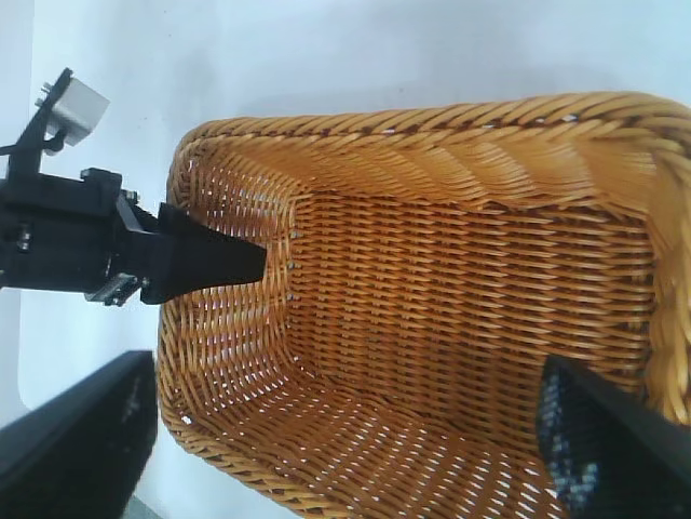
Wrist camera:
Q1. Please compare the spot at pixel (17,204) and the spot at pixel (400,249) and say which is nearer to the camera. Answer in JSON.
A1. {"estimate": "spot at pixel (17,204)"}

Q2. Relative to the camera, is the spot at pixel (251,168) farther off than the spot at pixel (502,111)? Answer in JSON.
A2. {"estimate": true}

Q3. Depth reading at the spot at pixel (326,158) (mm)? Answer in JSON.
A3. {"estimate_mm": 278}

Q4. Calculate the distance from the spot at pixel (17,204) to the spot at pixel (502,111). Measure in mm. Answer in JSON.
A4. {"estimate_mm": 205}

Q5. The spot at pixel (265,414) is how far from the camera (mm)? Answer in JSON.
A5. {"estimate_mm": 335}

